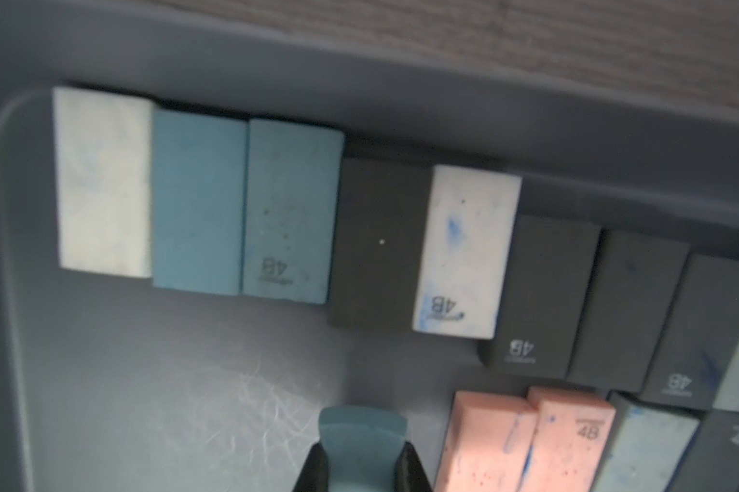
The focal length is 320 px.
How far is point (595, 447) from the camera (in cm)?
10.3
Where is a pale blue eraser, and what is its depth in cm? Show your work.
Location: (293, 153)
Edge pixels: (246, 207), (335, 216)
Size in pixels = √((335 − 246)² + (216 − 207)²) = 89 px
True size ≈ 2.4 cm
Distance = focal length × true size ÷ size in pixels = 320 × 2.4 ÷ 89 = 8.6 cm
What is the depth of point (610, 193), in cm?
9.9
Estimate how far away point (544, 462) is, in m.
0.103
